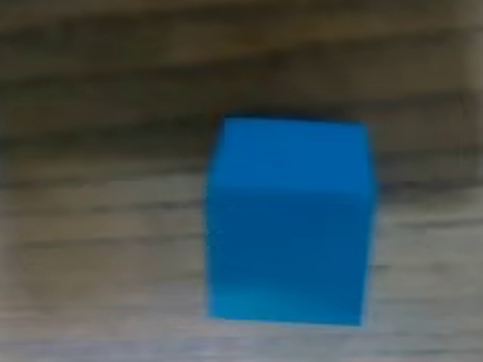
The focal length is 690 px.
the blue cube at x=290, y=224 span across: 2.6 cm
